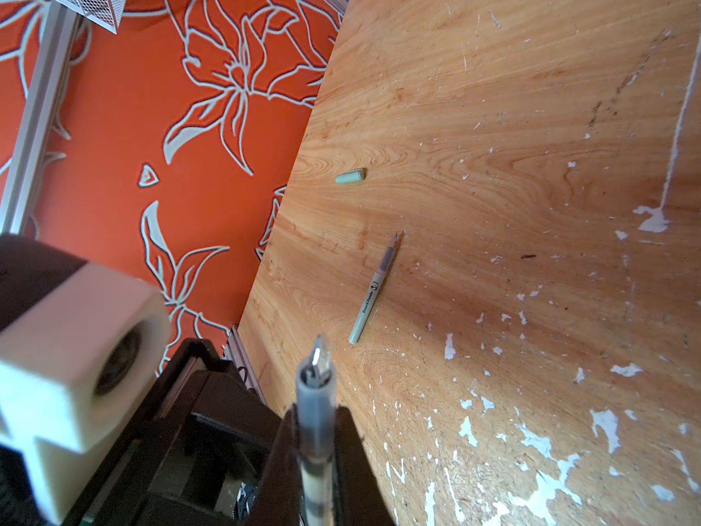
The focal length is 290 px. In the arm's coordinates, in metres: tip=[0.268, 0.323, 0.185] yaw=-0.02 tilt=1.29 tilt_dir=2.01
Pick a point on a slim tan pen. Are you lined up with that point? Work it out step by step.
Slim tan pen: pixel (317, 410)
Where the gripper would land if it went straight down: (314, 422)
Error right in the picture ≈ 0.021 m
Error up in the picture ≈ 0.000 m
Picture right, in the arm's axes = (cos(yaw), sin(yaw)) = (cos(-0.02), sin(-0.02)) = (1.000, -0.020)
Picture up, in the arm's axes = (-sin(yaw), cos(yaw)) = (0.020, 1.000)
Move = error right · picture right + error up · picture up = 0.021 · (1.000, -0.020) + 0.000 · (0.020, 1.000) = (0.021, 0.000) m
New position = tip + move = (0.268, 0.323) + (0.021, 0.000) = (0.289, 0.323) m
Distance to move = √(0.021² + 0.000²) = 0.021 m
Lined up (within 0.02 m)? 0.021 ≥ 0.02, so no
